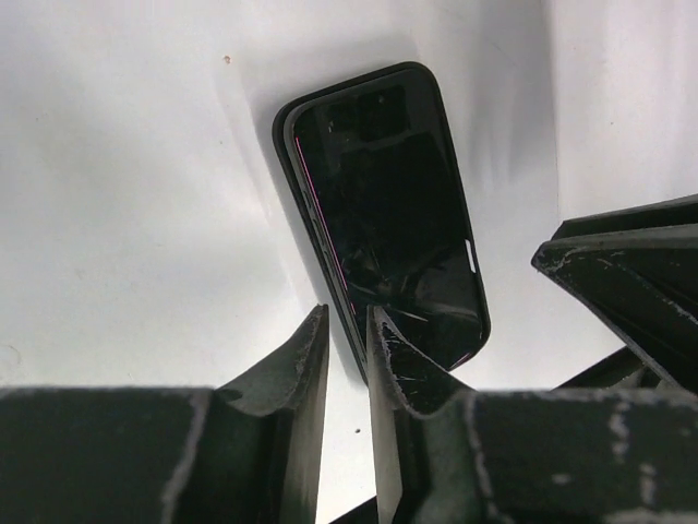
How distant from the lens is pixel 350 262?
0.186 m

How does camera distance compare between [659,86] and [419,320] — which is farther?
[659,86]

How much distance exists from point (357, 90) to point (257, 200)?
2.34 inches

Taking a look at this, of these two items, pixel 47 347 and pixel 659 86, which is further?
pixel 659 86

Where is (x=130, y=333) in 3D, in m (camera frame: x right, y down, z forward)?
(-0.088, 0.030, 0.167)

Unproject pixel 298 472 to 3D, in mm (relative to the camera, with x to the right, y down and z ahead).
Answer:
(-9, 37, 73)

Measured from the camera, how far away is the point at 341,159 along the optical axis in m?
0.172

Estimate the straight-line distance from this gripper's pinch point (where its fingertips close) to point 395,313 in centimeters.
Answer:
5.9

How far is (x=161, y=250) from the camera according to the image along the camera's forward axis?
165 mm

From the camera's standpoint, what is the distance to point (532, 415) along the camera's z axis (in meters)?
0.032

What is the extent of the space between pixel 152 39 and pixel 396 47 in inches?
3.78

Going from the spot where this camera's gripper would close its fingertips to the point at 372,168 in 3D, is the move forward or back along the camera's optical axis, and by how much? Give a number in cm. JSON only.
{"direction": "forward", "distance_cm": 3.0}

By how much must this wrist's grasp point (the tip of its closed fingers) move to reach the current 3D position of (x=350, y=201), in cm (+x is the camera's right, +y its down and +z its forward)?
(0.1, -4.1, 2.9)

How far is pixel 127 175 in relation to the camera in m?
0.154

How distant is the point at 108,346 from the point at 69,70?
10.0 centimetres

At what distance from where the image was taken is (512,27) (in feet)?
0.665

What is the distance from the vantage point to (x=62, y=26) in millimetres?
137

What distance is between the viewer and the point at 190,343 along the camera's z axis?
0.178 metres

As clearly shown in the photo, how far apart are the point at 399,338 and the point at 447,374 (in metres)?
0.025

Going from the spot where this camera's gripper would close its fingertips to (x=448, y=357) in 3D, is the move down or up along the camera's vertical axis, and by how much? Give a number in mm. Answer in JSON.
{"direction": "down", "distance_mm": 35}

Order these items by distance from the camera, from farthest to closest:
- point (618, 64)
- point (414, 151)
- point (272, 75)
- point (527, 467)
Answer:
1. point (618, 64)
2. point (414, 151)
3. point (272, 75)
4. point (527, 467)

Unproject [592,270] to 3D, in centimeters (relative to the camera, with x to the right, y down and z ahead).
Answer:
(9.4, 0.5, 16.5)

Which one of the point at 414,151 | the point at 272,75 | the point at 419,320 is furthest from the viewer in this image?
the point at 419,320

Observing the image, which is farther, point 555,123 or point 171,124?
point 555,123

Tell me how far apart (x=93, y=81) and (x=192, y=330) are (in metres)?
0.098

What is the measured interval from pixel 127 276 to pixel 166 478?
0.150 metres

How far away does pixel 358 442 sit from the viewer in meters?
0.228
